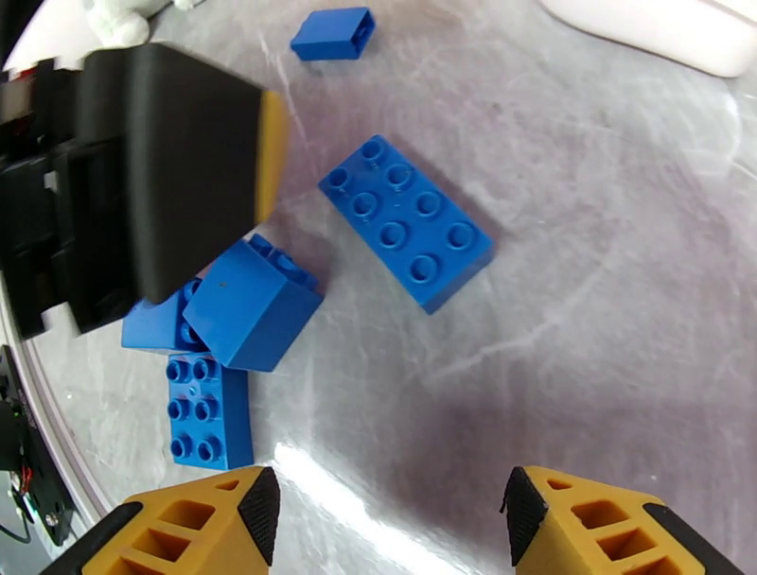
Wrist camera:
Suppose a caption reads 'the two-by-three blue brick near x=153, y=328 appears on the right side of the long blue lego near x=430, y=244'. Is the caption correct? no
Would a robot be mistaken if it reported that the long blue lego near x=430, y=244 appears right of the two-by-three blue brick near x=153, y=328 in the camera image? no
